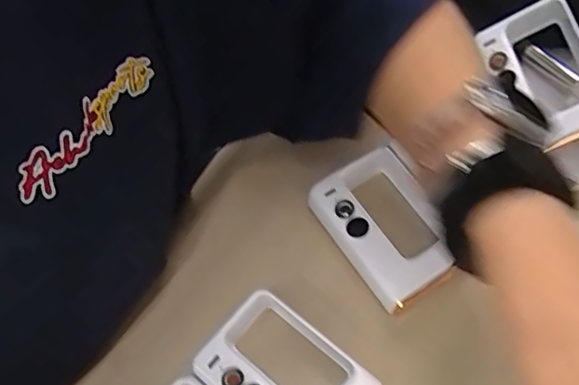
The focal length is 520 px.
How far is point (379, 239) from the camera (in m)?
0.325
